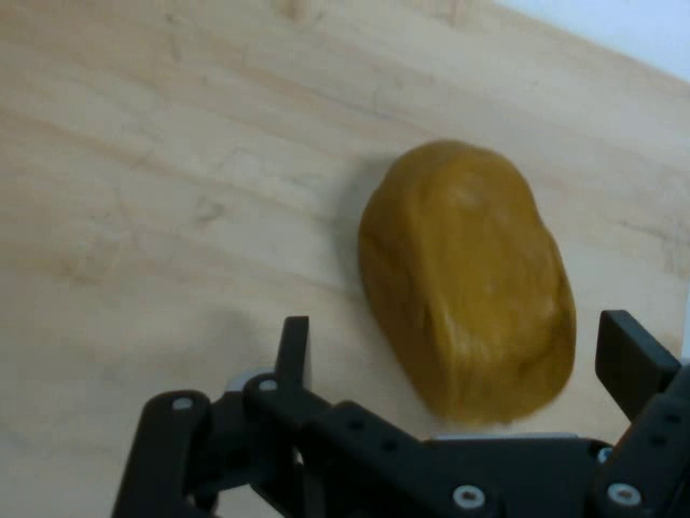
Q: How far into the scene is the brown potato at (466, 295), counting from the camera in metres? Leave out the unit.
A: 0.192
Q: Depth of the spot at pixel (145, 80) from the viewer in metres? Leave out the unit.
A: 0.239
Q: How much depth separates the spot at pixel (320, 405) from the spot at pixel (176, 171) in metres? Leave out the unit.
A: 0.102
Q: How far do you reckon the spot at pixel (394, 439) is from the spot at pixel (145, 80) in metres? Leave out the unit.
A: 0.180
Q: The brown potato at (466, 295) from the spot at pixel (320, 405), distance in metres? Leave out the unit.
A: 0.077
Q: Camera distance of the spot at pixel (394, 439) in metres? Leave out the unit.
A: 0.109
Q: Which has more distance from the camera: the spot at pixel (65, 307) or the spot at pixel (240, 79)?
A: spot at pixel (240, 79)
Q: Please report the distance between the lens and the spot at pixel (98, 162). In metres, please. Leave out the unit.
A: 0.225
